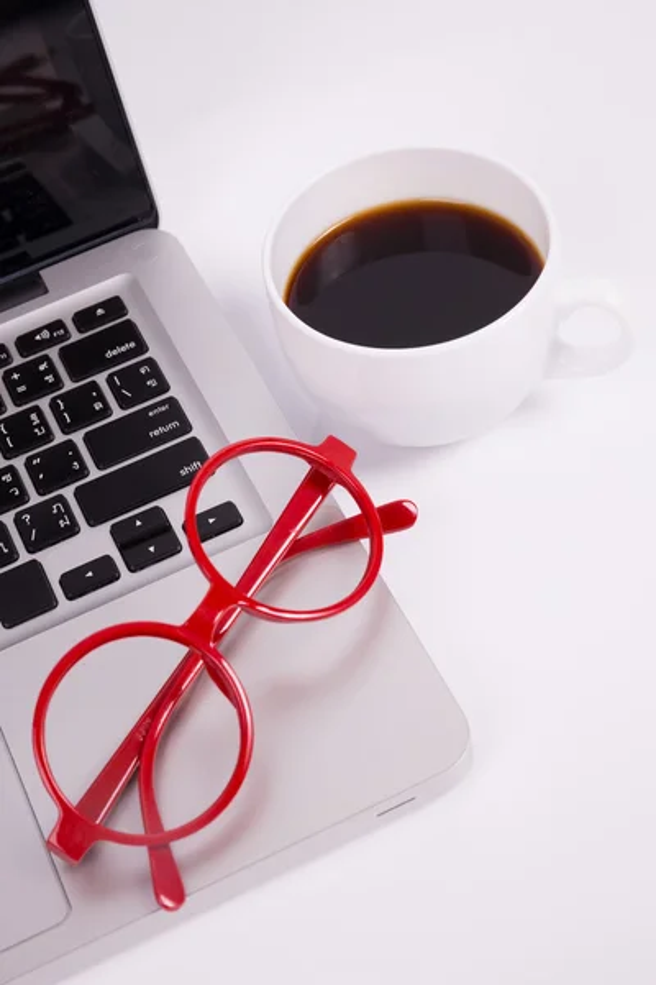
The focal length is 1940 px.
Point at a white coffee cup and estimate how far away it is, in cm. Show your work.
Location: (438, 368)
Edges: (271, 233), (605, 371)
Apparent span = √((605 − 271)² + (371 − 233)²) = 361 px
True span ≈ 10.6 cm
Depth = focal length × true span / apparent span = 1940 × 10.6 / 361 = 57.0 cm
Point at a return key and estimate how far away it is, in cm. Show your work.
Location: (136, 432)
Edges: (91, 452), (184, 414)
Apparent span = √((184 − 91)² + (452 − 414)²) = 100 px
True span ≈ 3.0 cm
Depth = focal length × true span / apparent span = 1940 × 3.0 / 100 = 58.2 cm
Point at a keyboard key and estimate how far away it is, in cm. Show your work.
Location: (140, 481)
Edges: (82, 509), (205, 452)
Apparent span = √((205 − 82)² + (509 − 452)²) = 136 px
True span ≈ 4.0 cm
Depth = focal length × true span / apparent span = 1940 × 4.0 / 136 = 57.1 cm
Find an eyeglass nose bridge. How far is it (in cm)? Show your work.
Location: (214, 609)
Edges: (195, 636), (230, 585)
Apparent span = √((230 − 195)² + (636 − 585)²) = 62 px
True span ≈ 1.7 cm
Depth = focal length × true span / apparent span = 1940 × 1.7 / 62 = 53.2 cm
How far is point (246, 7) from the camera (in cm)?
68.5
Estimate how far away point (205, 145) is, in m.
0.696
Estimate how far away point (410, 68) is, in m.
0.702
